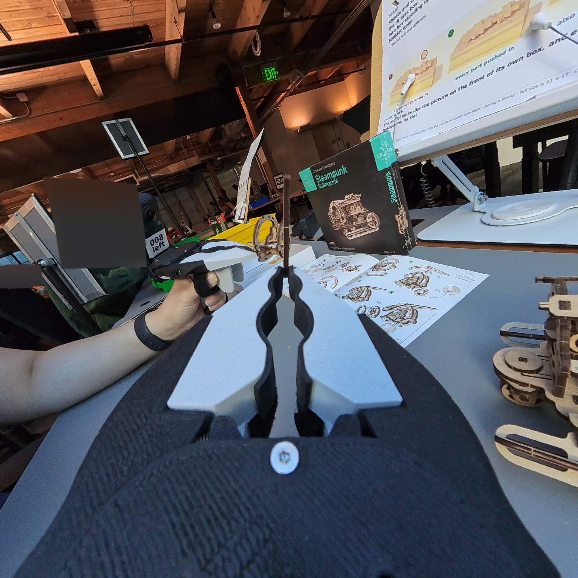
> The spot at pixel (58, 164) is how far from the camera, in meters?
Approximately 3.988 m.
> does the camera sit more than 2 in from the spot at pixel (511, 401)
Yes.
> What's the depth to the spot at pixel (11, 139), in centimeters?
Approximately 368.8 cm.
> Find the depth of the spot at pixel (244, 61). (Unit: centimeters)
Approximately 468.0 cm.
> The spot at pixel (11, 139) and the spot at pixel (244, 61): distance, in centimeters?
Approximately 409.9 cm.
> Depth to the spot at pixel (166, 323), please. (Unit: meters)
Approximately 0.352 m.
